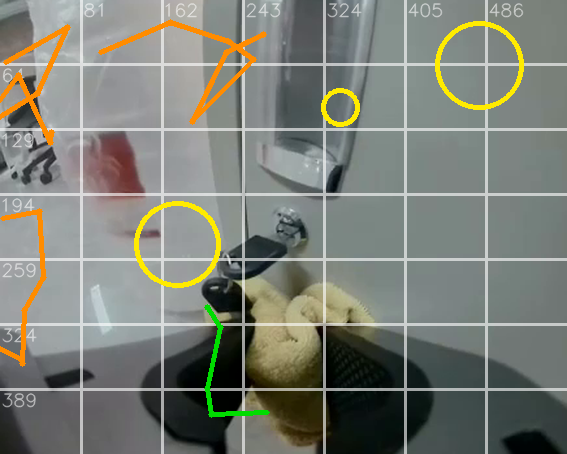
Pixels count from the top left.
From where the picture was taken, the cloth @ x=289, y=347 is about 3.1 inches away.
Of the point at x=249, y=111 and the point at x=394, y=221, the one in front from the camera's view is the point at x=394, y=221.
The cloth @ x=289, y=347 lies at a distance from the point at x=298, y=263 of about 1.6 inches.
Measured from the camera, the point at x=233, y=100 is 3.1 inches away.
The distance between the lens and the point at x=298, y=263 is 3.9 inches.
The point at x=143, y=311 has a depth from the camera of 8.7 inches.
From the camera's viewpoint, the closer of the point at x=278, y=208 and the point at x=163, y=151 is the point at x=278, y=208.
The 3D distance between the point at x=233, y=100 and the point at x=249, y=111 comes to 0.4 inches.
